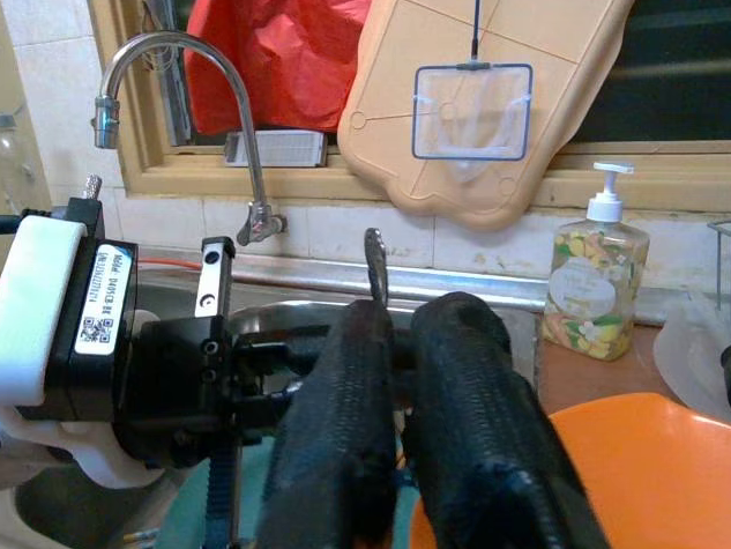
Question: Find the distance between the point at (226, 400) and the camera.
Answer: ~16.2 centimeters

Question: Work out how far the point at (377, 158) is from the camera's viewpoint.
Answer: ~60.9 centimeters

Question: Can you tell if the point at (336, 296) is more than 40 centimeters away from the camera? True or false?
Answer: True

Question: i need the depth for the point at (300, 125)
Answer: ~68.1 centimeters

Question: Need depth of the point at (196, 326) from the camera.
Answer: ~16.2 centimeters

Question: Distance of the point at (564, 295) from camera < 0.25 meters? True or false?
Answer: False

